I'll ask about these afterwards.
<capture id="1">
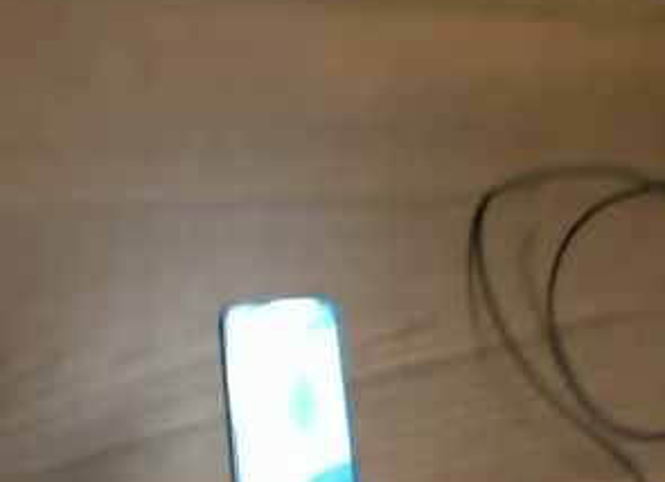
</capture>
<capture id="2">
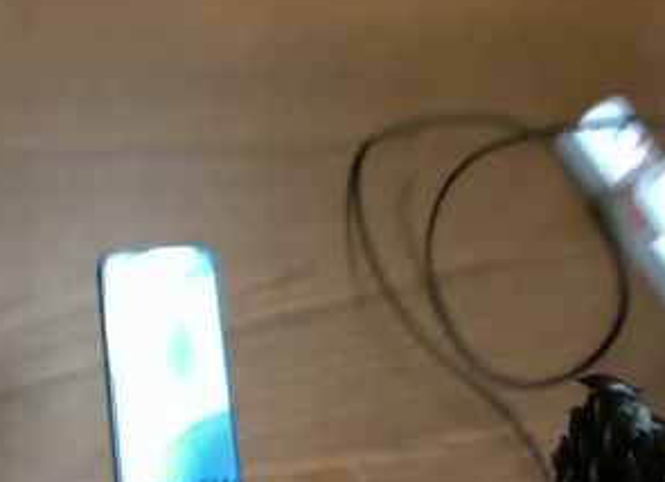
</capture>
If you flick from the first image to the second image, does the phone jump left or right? left
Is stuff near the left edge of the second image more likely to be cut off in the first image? no
